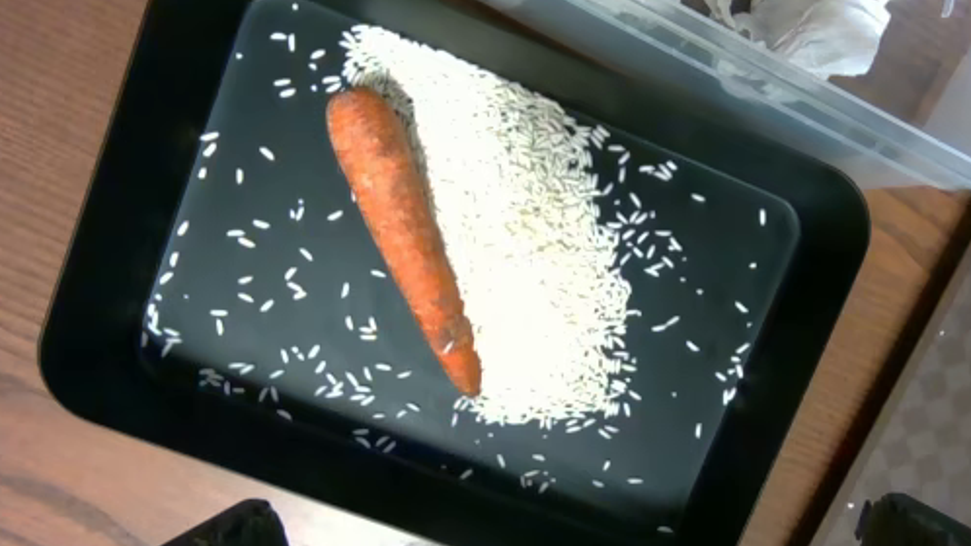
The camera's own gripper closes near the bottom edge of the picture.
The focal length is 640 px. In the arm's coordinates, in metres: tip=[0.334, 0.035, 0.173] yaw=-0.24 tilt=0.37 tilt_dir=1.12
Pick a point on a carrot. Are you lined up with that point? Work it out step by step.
Carrot: pixel (365, 129)
Spot straight below the gripper: (532, 347)
Gap right in the image ≈ -0.063 m
Gap up in the image ≈ 0.086 m
Image right, in the arm's axes = (cos(yaw), sin(yaw)) = (cos(-0.24), sin(-0.24)) = (0.971, -0.238)
Image up, in the arm's axes = (-sin(yaw), cos(yaw)) = (0.238, 0.971)
Move = gap right × image right + gap up × image up = -0.063 × (0.971, -0.238) + 0.086 × (0.238, 0.971) = (-0.041, 0.098) m
Goal = tip + move = (0.334, 0.035) + (-0.041, 0.098) = (0.293, 0.133) m
Distance to move = √((-0.041)² + 0.098²) = 0.106 m
Lined up (within 0.02 m)? 0.106 ≥ 0.02, so no
